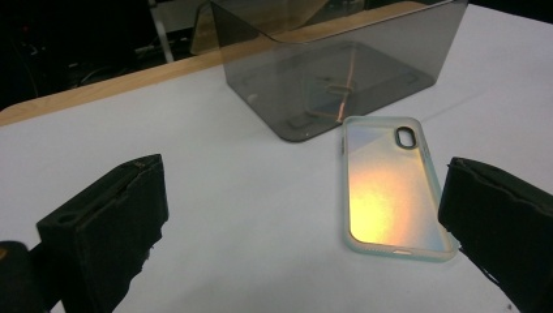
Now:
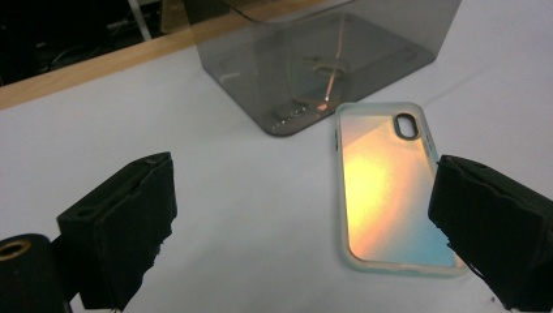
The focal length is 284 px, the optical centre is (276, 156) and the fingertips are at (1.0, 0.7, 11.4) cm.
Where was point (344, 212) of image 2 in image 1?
[347, 205]
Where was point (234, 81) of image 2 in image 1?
[254, 95]
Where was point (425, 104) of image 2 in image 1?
[424, 120]
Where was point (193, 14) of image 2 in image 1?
[223, 39]
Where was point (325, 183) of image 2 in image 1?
[332, 182]
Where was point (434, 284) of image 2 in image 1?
[426, 267]
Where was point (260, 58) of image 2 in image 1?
[278, 76]
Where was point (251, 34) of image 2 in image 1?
[273, 56]
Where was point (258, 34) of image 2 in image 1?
[280, 56]
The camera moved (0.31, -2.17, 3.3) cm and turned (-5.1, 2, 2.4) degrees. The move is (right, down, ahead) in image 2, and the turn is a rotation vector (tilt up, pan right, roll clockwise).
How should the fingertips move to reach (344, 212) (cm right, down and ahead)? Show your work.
In image 1: (347, 205)
Lens distortion: small
Without the rotation = (347, 205) rotated by (5.1, -2, -2.4) degrees = (337, 176)
Shift in y = 176 - 212 = -36 px
Pixels from centre = 176 - 156 = 20 px
Depth = (focal length × move down - pixels from centre × move ahead) / shift = (284 × (-2.17) - 20 × 3.3) / (-36) = (-616.28 - 66) / (-36) = -682.28 / (-36) = 19.0 cm
Right of the camera = (x - centre x) × depth / focal length = (344 - 276) × 19.0 / 284 = 4.5 cm
Down from the camera = (y - centre y) × depth / focal length = (212 - 156) × 19.0 / 284 = 3.7 cm
From the fingertips = (right, down, depth) - fingertips = (4.5, 3.7, 19.0) - (1.0, 0.7, 11.4) = (3.5, 3.0, 7.6) cm
Between the fingers? no
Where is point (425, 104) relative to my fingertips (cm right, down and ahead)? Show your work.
In image 1: (424, 120)
Lens distortion: small
Without the rotation = (424, 120) rotated by (5.1, -2, -2.4) degrees = (412, 89)
Shift in y = 89 - 104 = -15 px
Pixels from centre = 89 - 156 = -67 px
Depth = (focal length × move down - pixels from centre × move ahead) / shift = (284 × (-2.17) - (-67) × 3.3) / (-15) = (-616.28 - (-221.1)) / (-15) = -395.18 / (-15) = 26.3 cm
Right of the camera = (x - centre x) × depth / focal length = (425 - 276) × 26.3 / 284 = 13.8 cm
Down from the camera = (y - centre y) × depth / focal length = (104 - 156) × 26.3 / 284 = -4.8 cm
From the fingertips = (right, down, depth) - fingertips = (13.8, -4.8, 26.3) - (1.0, 0.7, 11.4) = (12.8, -5.5, 14.9) cm
Between the fingers? no
